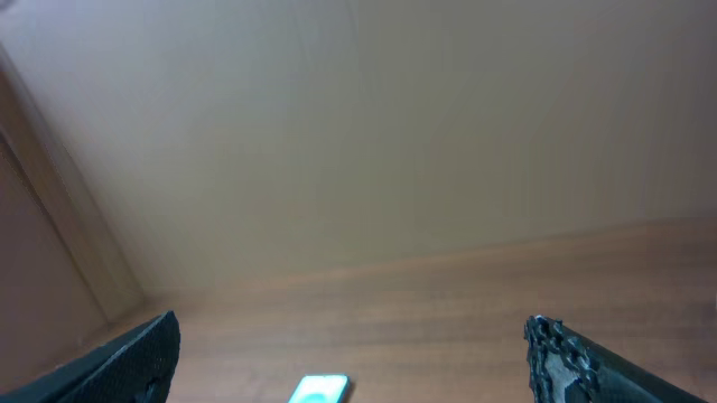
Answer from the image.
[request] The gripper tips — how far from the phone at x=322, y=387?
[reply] It measures 38.1 centimetres.
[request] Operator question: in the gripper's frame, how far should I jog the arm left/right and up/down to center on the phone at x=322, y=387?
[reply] Shift 4.0 centimetres to the left and 30.6 centimetres down.
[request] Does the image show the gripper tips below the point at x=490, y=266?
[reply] Yes.
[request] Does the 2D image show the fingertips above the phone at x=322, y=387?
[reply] Yes.
